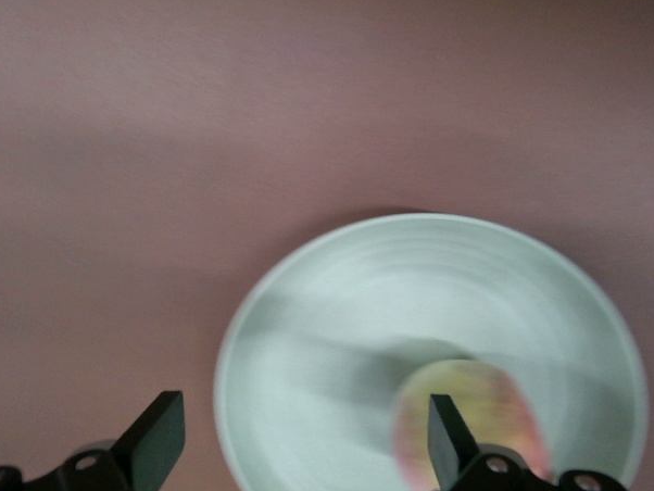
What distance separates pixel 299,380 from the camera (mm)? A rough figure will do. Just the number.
249
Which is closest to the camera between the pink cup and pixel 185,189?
Not in frame.
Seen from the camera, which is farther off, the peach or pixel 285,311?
pixel 285,311
